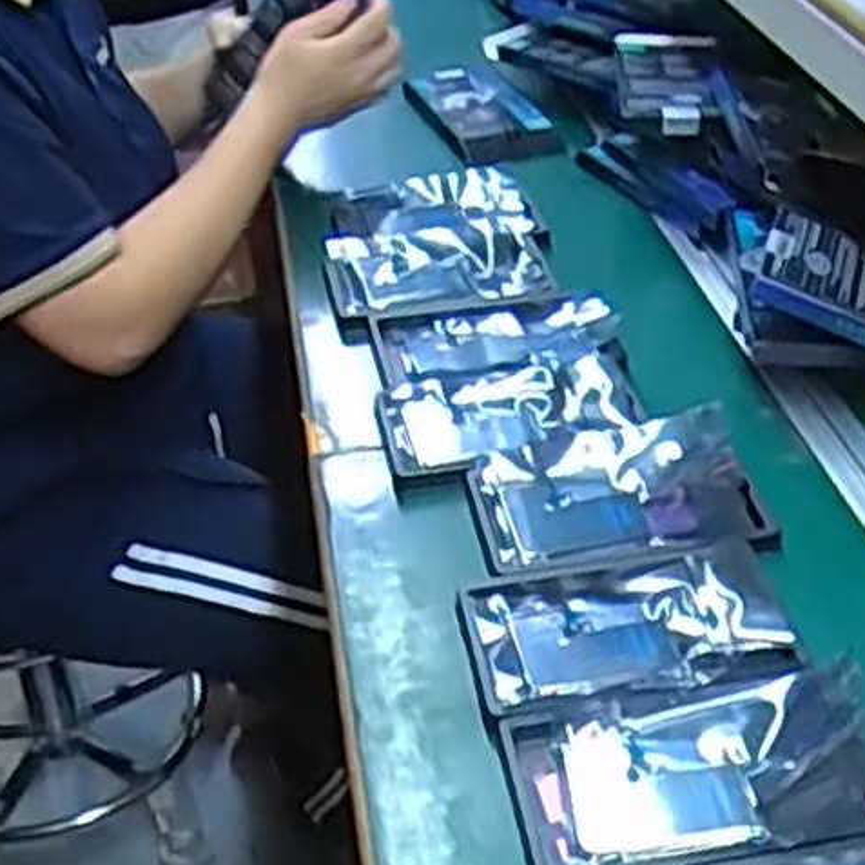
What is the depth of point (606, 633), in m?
0.630
